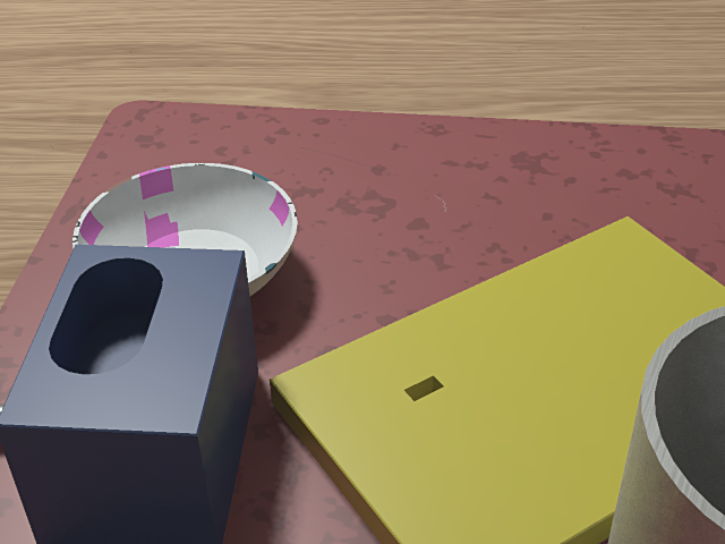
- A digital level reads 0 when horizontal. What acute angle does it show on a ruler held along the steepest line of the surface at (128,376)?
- 0 degrees
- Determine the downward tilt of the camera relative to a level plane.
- 40 degrees
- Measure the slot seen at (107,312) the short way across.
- 1.1 inches
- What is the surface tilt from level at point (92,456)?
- 90 degrees
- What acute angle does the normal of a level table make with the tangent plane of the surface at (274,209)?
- 28 degrees
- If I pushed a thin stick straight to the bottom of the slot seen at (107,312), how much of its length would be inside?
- 0.9 inches
